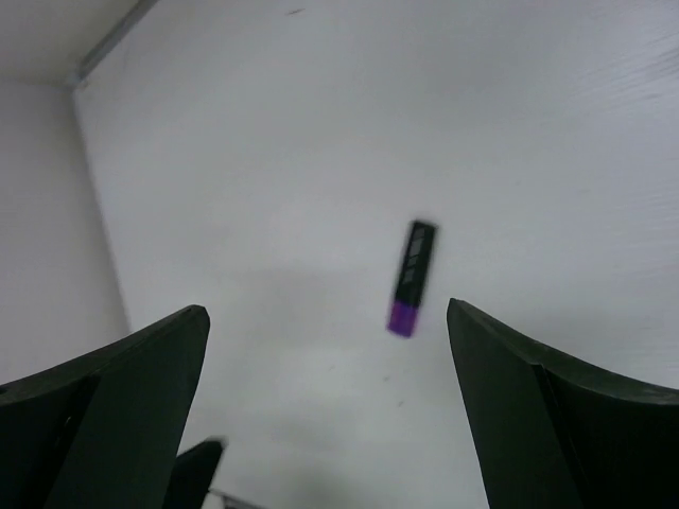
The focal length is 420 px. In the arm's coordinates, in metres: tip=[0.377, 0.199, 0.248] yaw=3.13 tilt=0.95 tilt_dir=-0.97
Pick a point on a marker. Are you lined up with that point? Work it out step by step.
Marker: at (413, 278)
Where the gripper would land if lowered vertically: (516, 250)
Gap right in the picture: about -0.081 m
Gap up in the picture: about -0.029 m
Picture right, in the arm's axes = (cos(yaw), sin(yaw)) = (cos(3.13), sin(3.13)) = (-1.000, 0.012)
Picture up, in the arm's axes = (-sin(yaw), cos(yaw)) = (-0.012, -1.000)
Move = gap right * picture right + gap up * picture up = -0.081 * (-1.000, 0.012) + (-0.029) * (-0.012, -1.000) = (0.081, 0.028) m
Target = tip + move = (0.377, 0.199) + (0.081, 0.028) = (0.458, 0.227) m
Length of the move = sqrt(0.081^2 + 0.028^2) = 0.086 m
Lined up (within 0.02 m)? 0.086 >= 0.02, so no
